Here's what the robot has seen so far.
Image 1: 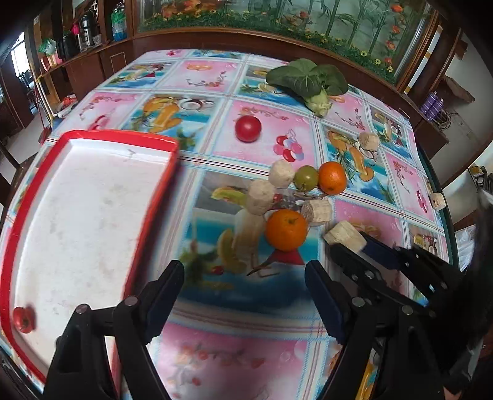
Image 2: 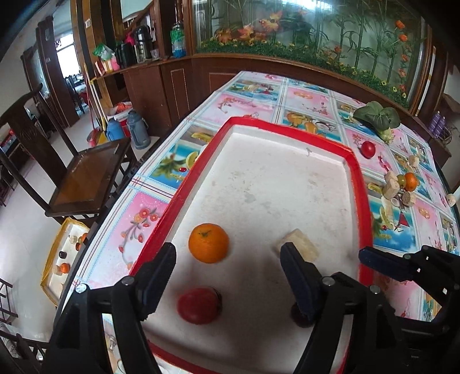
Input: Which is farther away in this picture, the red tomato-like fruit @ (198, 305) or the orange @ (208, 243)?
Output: The orange
